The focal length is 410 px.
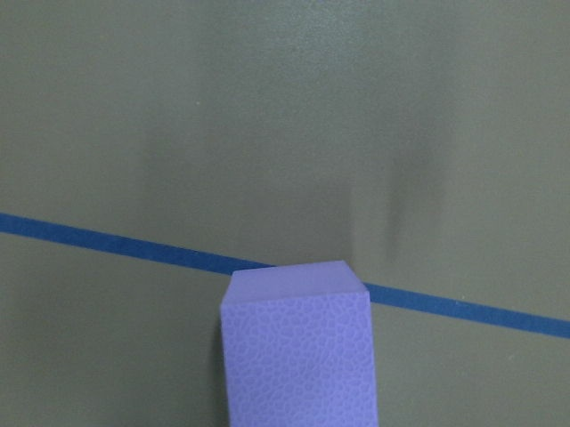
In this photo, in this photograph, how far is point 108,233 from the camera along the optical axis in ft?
0.729

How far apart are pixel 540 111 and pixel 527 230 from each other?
6.8cm

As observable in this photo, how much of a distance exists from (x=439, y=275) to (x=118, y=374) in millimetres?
189

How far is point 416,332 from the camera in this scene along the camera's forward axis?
23.7 cm

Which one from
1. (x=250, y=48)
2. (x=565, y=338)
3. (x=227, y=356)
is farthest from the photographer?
(x=565, y=338)

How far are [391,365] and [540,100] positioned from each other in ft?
0.564

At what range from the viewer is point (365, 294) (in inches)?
6.29

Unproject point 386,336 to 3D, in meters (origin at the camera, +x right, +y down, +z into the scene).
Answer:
(0.058, 0.072, 0.236)

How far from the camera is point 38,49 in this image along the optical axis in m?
0.213

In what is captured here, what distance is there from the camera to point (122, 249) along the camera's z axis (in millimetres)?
223

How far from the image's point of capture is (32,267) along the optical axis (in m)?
0.221

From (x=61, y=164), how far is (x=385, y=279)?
0.188 meters

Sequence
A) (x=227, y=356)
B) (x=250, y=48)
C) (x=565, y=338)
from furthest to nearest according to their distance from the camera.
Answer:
(x=565, y=338), (x=250, y=48), (x=227, y=356)

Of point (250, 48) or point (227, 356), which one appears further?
point (250, 48)

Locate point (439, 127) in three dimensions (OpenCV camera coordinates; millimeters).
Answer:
(86, -47, 228)

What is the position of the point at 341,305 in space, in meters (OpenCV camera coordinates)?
(0.022, 0.036, 0.159)

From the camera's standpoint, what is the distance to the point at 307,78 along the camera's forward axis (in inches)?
8.74

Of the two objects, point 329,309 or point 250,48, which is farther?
point 250,48

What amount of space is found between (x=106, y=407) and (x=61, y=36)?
203 mm

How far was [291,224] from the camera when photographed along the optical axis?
227mm

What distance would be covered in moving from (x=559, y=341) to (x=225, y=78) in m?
0.245

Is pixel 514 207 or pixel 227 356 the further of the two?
pixel 514 207

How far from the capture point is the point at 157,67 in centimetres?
21.7
